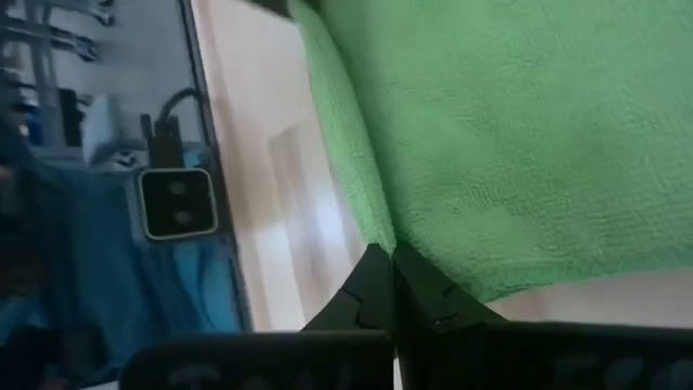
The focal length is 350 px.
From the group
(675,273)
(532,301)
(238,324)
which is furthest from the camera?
(238,324)

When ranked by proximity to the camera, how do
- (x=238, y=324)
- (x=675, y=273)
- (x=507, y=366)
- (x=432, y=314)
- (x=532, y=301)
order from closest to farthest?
(x=507, y=366), (x=432, y=314), (x=675, y=273), (x=532, y=301), (x=238, y=324)

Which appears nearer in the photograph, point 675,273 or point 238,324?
point 675,273

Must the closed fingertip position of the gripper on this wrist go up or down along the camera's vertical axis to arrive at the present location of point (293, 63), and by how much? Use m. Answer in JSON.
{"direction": "up", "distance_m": 0.089}

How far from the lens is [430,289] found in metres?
0.07

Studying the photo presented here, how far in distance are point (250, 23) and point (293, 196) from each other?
10.9 centimetres

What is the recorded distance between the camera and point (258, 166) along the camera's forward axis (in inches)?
8.44

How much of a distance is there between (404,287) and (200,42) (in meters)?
0.24

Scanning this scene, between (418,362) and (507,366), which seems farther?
(418,362)

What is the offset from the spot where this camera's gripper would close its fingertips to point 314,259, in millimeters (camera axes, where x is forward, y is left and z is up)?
(78, 28, -15)

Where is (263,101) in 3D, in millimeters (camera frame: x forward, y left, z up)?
(206, 49, 56)

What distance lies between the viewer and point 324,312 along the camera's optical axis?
0.06 meters

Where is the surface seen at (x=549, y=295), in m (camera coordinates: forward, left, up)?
(0.115, -0.067, -0.032)

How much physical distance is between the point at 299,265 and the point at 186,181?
9.1cm

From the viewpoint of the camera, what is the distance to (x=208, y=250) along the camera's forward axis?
0.25 m

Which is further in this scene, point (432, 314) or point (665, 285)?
point (665, 285)

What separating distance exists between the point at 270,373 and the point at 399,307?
0.05 metres

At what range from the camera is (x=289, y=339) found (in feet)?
0.11

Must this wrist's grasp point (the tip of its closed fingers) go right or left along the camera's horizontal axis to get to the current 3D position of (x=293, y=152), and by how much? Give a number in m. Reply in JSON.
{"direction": "left", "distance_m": 0.039}

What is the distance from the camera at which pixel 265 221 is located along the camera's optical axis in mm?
214

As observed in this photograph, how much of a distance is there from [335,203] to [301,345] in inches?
5.54

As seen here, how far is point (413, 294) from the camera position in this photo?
0.242 ft

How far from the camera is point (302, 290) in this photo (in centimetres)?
19.6

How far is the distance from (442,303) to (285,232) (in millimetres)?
145

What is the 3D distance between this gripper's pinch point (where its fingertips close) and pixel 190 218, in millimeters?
151

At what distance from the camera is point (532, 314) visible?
0.389 feet

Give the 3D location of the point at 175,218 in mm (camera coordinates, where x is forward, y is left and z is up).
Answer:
(211, 103, -13)
